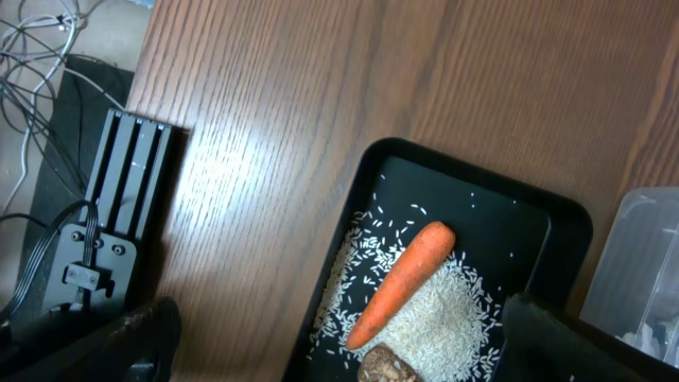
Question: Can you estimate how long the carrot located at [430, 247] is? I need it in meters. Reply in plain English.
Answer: The real-world length of the carrot located at [430, 247] comes to approximately 0.135 m.

